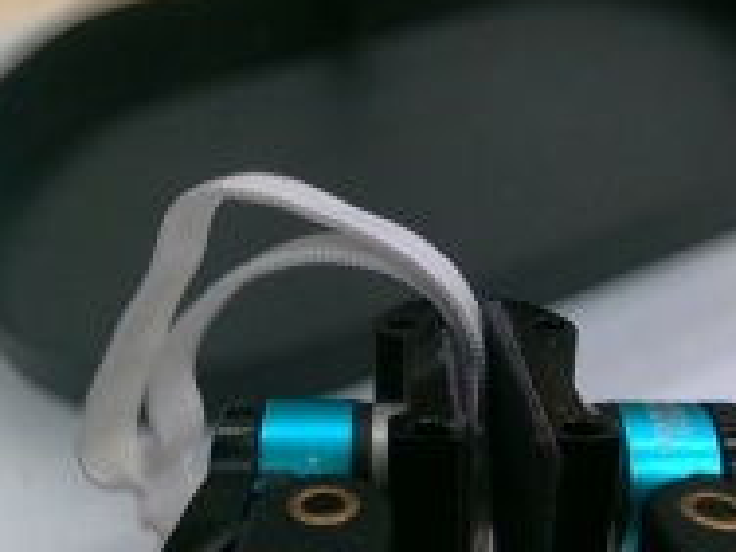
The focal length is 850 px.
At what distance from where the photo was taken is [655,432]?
0.270ft

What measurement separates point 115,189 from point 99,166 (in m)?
0.013

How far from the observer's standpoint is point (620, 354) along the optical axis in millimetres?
237

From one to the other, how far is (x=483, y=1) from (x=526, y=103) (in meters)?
0.059

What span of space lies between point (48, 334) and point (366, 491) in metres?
0.190

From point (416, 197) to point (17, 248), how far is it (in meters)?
0.124

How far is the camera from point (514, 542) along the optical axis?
0.291 ft

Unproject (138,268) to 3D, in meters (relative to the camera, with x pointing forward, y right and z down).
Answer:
(0.256, -0.068, -0.002)

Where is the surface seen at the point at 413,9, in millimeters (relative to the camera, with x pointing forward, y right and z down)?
(333, 17, -102)

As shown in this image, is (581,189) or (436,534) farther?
(581,189)

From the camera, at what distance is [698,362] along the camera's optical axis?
0.771 ft

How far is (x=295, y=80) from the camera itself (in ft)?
1.021

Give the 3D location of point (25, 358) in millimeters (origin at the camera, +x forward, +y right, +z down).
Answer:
(214, -86, 21)

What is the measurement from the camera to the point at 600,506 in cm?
7.8

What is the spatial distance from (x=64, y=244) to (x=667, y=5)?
0.243 meters

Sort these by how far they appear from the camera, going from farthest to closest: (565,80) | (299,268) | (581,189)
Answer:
1. (565,80)
2. (581,189)
3. (299,268)

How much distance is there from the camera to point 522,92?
0.307m

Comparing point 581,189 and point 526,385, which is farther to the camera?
point 581,189

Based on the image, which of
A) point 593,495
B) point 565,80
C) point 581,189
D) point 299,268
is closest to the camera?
point 593,495

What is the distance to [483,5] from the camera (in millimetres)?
339

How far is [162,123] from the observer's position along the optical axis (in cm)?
29.6

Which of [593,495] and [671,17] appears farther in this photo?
[671,17]
